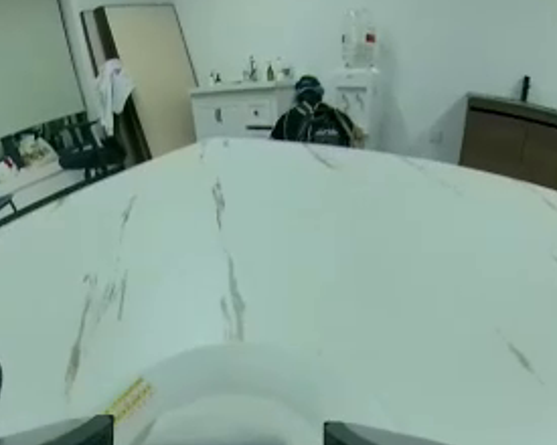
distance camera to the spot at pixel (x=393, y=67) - 8 ft
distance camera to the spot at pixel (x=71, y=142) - 10 ft
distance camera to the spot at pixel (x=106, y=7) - 8 ft
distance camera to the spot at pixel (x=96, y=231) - 1 ft
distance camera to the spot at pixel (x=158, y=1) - 10 ft
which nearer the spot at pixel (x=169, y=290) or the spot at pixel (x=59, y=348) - The spot at pixel (x=59, y=348)
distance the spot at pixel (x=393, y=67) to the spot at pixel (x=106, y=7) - 9 ft
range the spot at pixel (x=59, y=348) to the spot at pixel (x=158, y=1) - 14 ft
